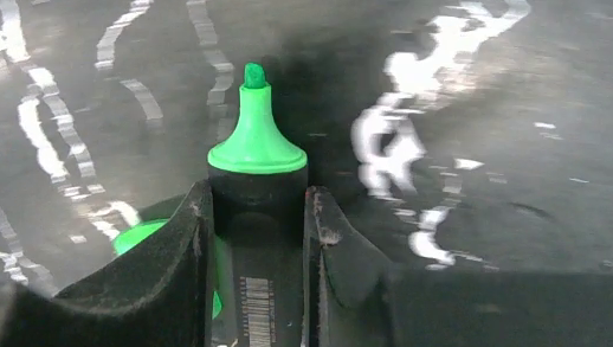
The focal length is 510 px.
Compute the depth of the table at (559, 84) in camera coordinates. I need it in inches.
5.2 inches
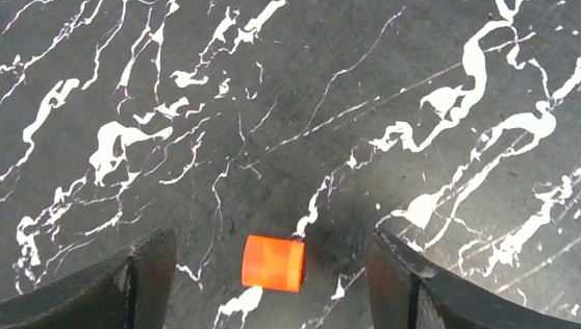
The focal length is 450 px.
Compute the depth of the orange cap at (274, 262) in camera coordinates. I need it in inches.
9.3 inches
